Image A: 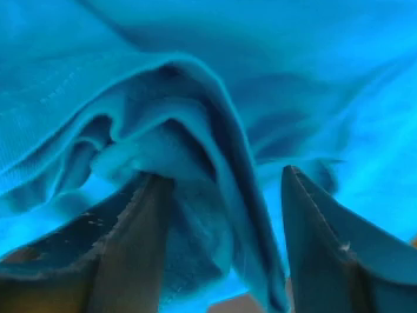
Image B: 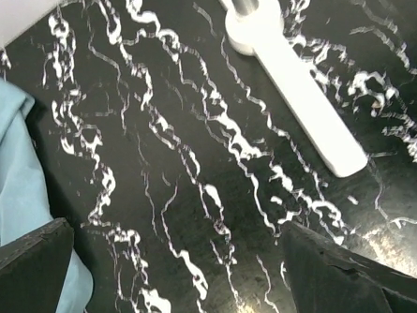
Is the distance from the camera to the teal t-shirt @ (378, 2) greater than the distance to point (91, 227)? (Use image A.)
Yes
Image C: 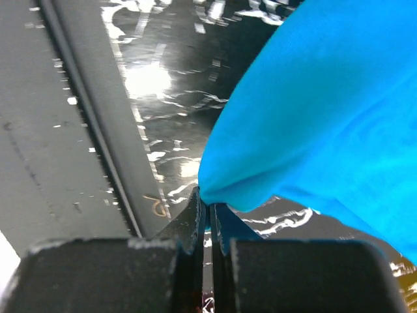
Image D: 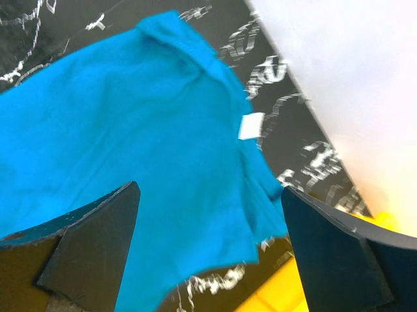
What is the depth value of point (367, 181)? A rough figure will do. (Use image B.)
348 millimeters
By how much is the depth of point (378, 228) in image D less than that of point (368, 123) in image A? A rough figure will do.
86 millimeters
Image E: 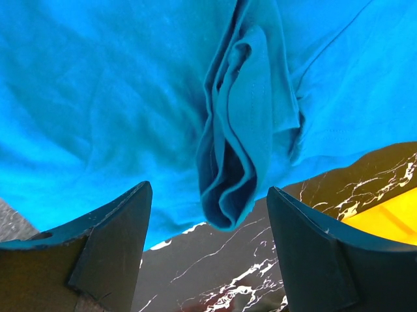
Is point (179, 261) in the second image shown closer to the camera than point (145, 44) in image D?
No
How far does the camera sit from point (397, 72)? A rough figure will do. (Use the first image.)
169 millimeters
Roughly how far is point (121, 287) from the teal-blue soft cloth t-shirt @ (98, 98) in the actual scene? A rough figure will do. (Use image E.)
92 millimeters
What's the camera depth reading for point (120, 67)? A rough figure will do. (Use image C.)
192 millimeters
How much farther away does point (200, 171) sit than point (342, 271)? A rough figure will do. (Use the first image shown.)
63 millimeters
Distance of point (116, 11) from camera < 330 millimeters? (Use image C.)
Yes
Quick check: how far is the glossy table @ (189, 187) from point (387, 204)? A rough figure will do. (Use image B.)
189 millimeters
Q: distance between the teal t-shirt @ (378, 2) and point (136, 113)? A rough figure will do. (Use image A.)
96 millimeters
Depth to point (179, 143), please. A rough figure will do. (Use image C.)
222 millimeters
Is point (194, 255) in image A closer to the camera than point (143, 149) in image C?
Yes
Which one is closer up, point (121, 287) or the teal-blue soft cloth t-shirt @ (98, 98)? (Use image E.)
Point (121, 287)
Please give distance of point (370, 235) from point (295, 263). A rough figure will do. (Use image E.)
33 millimeters
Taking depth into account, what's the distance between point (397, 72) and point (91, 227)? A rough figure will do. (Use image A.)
129 millimeters
